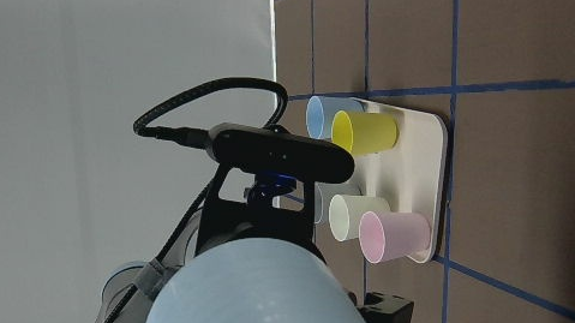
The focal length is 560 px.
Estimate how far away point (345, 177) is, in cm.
33.0
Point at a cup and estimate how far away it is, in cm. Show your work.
Position in the image: (389, 234)
Endpoints: (359, 237), (430, 237)
Size in the image = 430 - 359 = 71 px
True size: about 10.5 cm
Distance = focal length * true size / size in the image = 560 * 10.5 / 71 = 82.8 cm
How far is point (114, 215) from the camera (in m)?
2.16
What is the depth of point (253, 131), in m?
0.33
